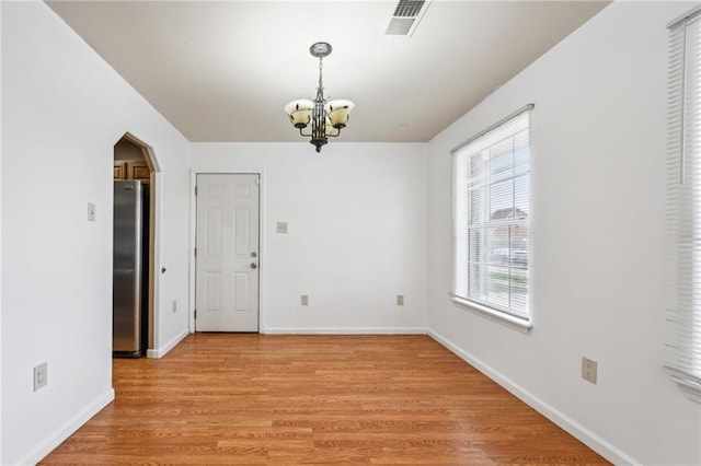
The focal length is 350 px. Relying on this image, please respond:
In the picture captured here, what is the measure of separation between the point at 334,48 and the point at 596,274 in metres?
2.11

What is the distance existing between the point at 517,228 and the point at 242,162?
3.33 metres

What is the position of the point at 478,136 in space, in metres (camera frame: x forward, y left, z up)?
(3.25, -1.19, 0.90)

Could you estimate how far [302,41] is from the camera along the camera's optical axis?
2.20 metres

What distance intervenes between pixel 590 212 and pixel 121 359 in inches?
165

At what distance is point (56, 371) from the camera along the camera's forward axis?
2018mm

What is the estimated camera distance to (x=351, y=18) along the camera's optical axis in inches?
78.0

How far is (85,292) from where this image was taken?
229 centimetres

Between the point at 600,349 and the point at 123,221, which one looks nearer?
the point at 600,349

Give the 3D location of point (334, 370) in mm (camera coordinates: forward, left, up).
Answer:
(3225, 147, -1271)

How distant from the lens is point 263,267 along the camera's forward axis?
14.7ft

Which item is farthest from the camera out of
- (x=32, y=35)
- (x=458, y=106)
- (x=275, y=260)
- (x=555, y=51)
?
(x=275, y=260)

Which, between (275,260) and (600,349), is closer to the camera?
(600,349)

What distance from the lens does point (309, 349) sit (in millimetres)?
3855

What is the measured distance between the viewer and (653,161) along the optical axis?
5.52 feet

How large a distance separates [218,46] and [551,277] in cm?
267

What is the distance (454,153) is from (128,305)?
147 inches

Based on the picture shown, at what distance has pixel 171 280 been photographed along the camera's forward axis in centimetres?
388

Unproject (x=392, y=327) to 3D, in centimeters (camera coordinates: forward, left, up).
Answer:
(454, -55, -123)

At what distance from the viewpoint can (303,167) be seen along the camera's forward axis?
4.52m

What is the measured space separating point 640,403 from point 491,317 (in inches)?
51.9

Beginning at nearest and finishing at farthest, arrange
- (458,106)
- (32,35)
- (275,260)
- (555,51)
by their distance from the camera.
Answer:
1. (32,35)
2. (555,51)
3. (458,106)
4. (275,260)
